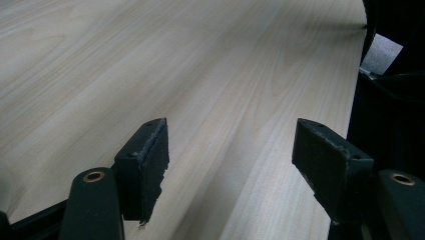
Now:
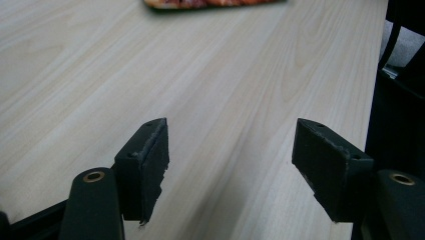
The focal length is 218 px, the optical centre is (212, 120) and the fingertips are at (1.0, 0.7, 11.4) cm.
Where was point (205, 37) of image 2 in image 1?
[202, 34]
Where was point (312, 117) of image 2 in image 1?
[299, 111]
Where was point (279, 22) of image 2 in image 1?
[271, 23]
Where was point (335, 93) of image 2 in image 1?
[320, 90]
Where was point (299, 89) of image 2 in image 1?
[287, 85]
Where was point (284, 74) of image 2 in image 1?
[274, 71]
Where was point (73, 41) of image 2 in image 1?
[75, 32]
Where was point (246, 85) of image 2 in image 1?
[239, 79]
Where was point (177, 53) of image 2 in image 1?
[175, 47]
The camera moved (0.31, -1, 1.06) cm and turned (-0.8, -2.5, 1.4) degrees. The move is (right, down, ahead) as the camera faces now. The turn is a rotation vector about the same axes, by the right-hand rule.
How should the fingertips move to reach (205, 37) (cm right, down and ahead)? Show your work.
Match in image 1: (202, 34)
Lens distortion: small
With the camera's turn undone = (202, 34) rotated by (0.8, 2.5, -1.4) degrees = (209, 31)
Parallax in y = 31 - 37 = -6 px, too small to triangulate
Estimated depth: about 19.2 cm
Right of the camera = (x - centre x) * depth / focal length = (205 - 212) * 19.2 / 218 = -0.6 cm
Down from the camera = (y - centre y) * depth / focal length = (37 - 120) * 19.2 / 218 = -7.3 cm
Offset = (right, down, depth) - fingertips = (-0.6, -7.3, 19.2) - (1.0, 0.7, 11.4) = (-1.6, -8.0, 7.8) cm
If I closed now, would that point be between the fingertips? no
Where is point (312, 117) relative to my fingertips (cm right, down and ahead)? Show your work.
Match in image 1: (299, 111)
Lens distortion: small
With the camera's turn undone = (299, 111) rotated by (0.8, 2.5, -1.4) degrees = (310, 105)
Parallax in y = 105 - 117 = -12 px
Pixels from centre = 105 - 120 = -15 px
Depth = (focal length * move down - pixels from centre * move ahead) / parallax = (218 * (-1) - (-15) * 1.06) / (-12) = (-218 - (-15.9)) / (-12) = -202.1 / (-12) = 16.8 cm
Right of the camera = (x - centre x) * depth / focal length = (312 - 212) * 16.8 / 218 = 7.7 cm
Down from the camera = (y - centre y) * depth / focal length = (117 - 120) * 16.8 / 218 = -0.2 cm
Offset = (right, down, depth) - fingertips = (7.7, -0.2, 16.8) - (1.0, 0.7, 11.4) = (6.7, -0.9, 5.4) cm
If I closed now, would that point be between the fingertips? no
